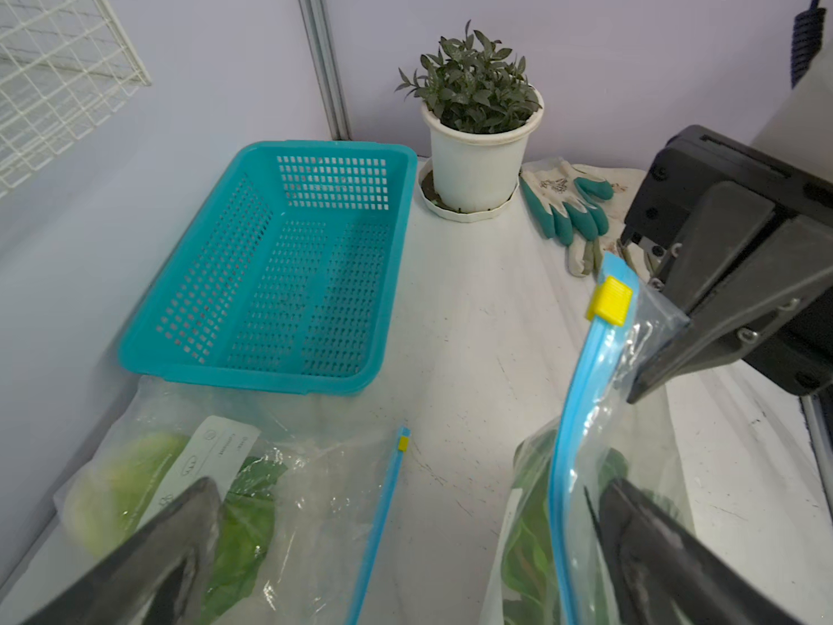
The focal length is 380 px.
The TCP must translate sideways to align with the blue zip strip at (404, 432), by 1.4 cm to the left.
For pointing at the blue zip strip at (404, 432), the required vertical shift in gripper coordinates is down.
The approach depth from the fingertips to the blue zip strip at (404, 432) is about 23.2 cm.
